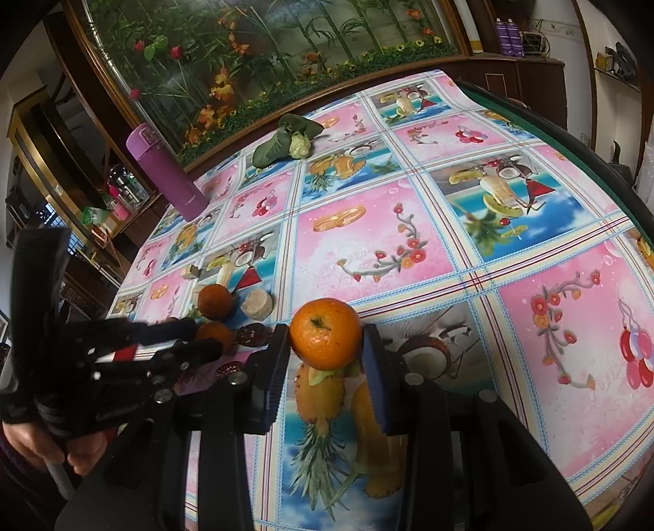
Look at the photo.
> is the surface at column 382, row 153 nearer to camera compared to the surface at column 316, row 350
Nope.
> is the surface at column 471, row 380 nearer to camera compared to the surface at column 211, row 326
Yep.
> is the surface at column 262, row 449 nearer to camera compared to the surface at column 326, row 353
Nope.
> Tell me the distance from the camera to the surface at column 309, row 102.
101.8 cm.
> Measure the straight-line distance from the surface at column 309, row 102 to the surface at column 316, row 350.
124.2 cm.
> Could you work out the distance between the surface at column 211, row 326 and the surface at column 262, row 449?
10.2 cm.
